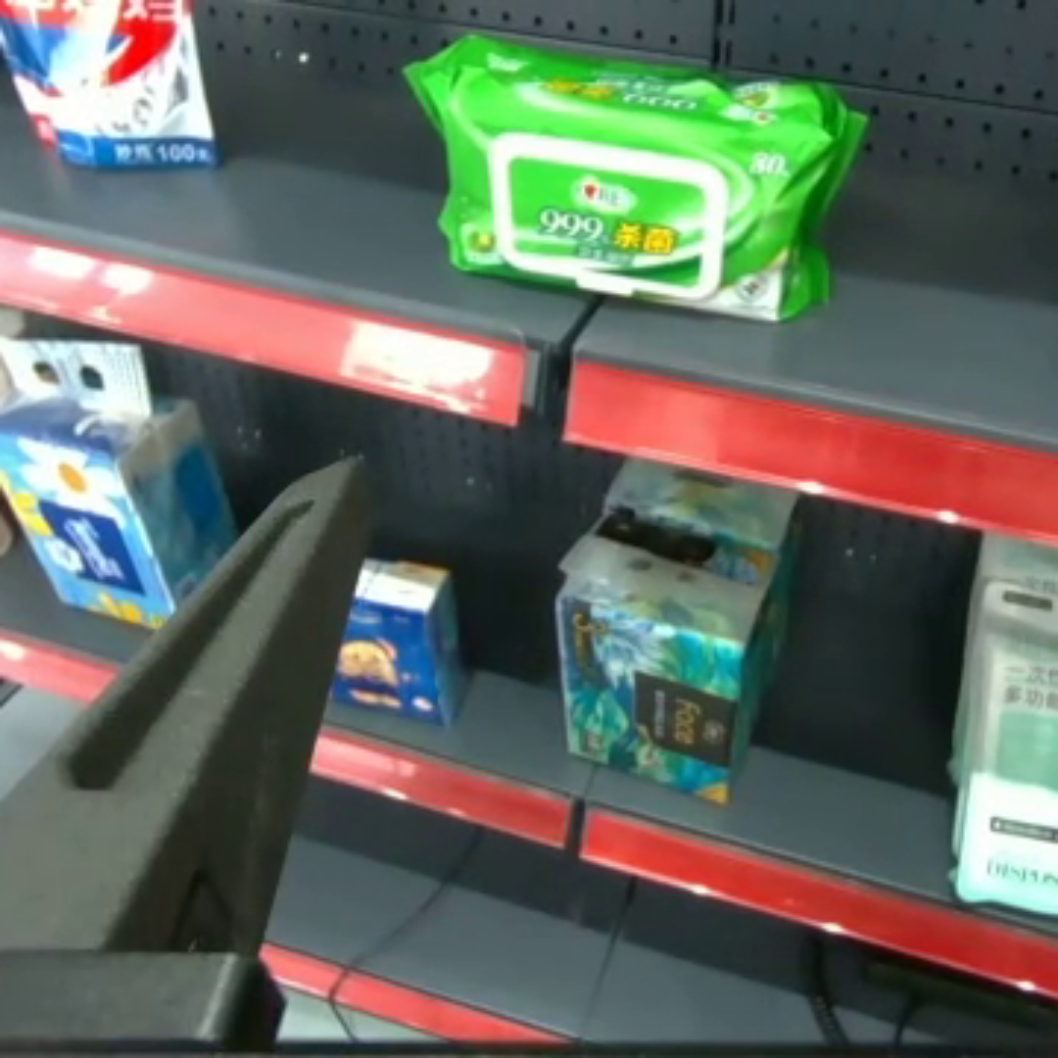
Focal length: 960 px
Prompt: Pushing the green packet at pixel <648, 177> in a straight line until it touches the tissue pack at pixel <398, 656>: which way does the green packet at pixel <648, 177> travel in the camera's view, left or right?
Response: left

Prompt: If you rotated this photo by 180 degrees, would the tissue pack at pixel <398, 656> be the higher of the two, compared with the green packet at pixel <648, 177>?
Response: yes

Prompt: If something moved straight from the lens to each object at the same pace, which trip, to the green packet at pixel <648, 177> or the tissue pack at pixel <398, 656>, would be slower?
Response: the tissue pack

Prompt: Coming at the tissue pack at pixel <398, 656> from the same side as the green packet at pixel <648, 177>: is that the left or right in the camera image?
Response: right

